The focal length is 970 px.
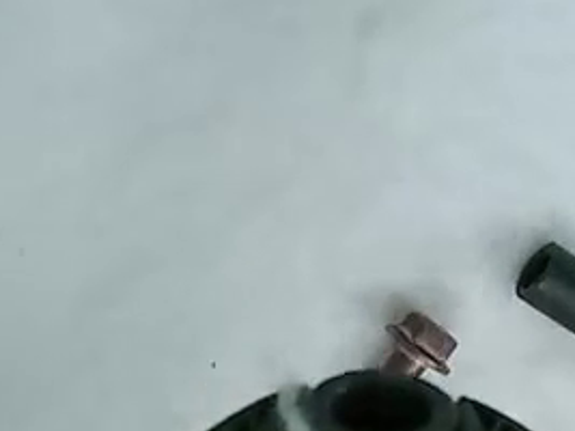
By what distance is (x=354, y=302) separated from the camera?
0.248 meters

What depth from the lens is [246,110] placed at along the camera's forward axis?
23.9 cm

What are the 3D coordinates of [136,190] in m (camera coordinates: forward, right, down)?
(0.239, -0.036, -0.006)

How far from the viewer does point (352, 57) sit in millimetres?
239

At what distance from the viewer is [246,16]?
235 mm

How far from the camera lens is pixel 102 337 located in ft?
0.798

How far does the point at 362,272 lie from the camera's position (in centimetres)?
24.7

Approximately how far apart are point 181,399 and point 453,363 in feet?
0.232

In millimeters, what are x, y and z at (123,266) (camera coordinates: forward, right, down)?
(241, -39, 12)

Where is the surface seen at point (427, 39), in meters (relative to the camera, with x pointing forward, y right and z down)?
(0.240, 0.035, -0.043)

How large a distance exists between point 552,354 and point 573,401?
0.015 metres

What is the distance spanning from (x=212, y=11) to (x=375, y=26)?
0.128 ft

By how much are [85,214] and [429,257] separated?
8.6 cm

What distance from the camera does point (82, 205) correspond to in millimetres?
239

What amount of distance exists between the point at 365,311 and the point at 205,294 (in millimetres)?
41

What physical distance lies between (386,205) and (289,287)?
0.032 metres

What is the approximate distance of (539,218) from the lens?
9.84 inches

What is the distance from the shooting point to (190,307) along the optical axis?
0.801 feet
